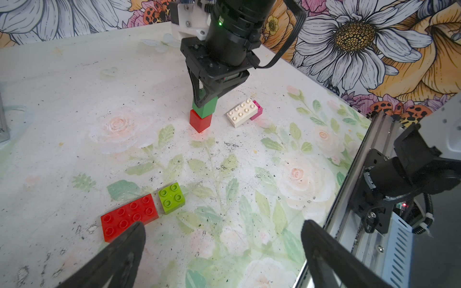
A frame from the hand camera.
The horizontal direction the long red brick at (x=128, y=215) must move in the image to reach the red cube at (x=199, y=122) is right.
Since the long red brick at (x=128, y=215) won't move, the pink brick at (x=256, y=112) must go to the left in the image to meet it.
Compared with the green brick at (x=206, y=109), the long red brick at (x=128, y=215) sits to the left in the photo.
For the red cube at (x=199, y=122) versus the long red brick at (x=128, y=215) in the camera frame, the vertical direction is up.
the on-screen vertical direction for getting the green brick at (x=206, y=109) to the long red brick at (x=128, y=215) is down
